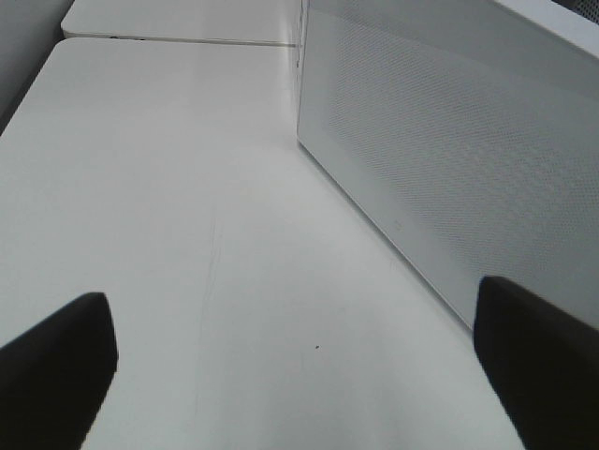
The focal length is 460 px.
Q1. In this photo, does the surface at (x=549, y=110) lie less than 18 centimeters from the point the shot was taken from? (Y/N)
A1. N

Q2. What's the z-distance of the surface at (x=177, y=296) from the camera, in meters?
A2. roughly 0.404 meters

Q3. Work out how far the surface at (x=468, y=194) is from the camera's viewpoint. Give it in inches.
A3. roughly 13.2 inches

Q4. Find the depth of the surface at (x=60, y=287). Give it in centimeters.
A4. roughly 40.3 centimeters

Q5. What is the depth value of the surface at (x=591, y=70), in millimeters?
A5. roughly 231 millimeters

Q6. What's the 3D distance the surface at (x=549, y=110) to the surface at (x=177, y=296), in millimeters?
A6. roughly 314 millimeters

